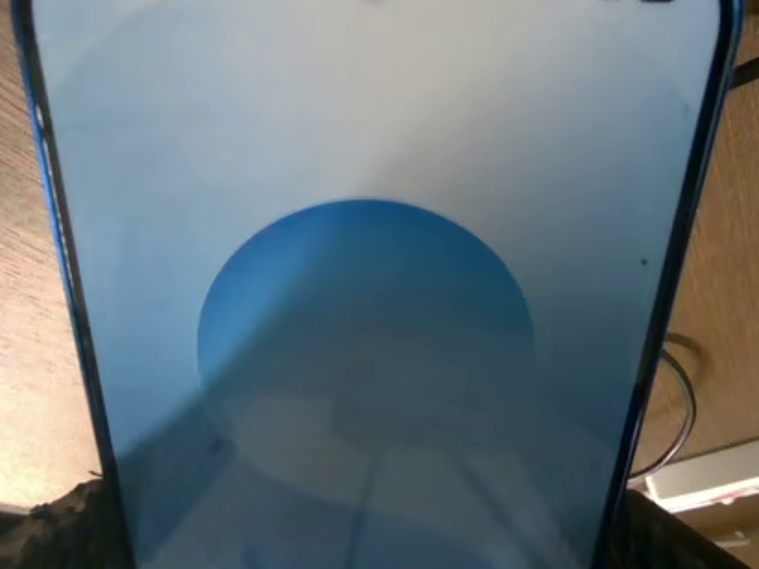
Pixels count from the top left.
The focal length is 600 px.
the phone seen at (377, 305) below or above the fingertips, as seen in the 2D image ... above
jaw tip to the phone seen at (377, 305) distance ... 1.6 inches
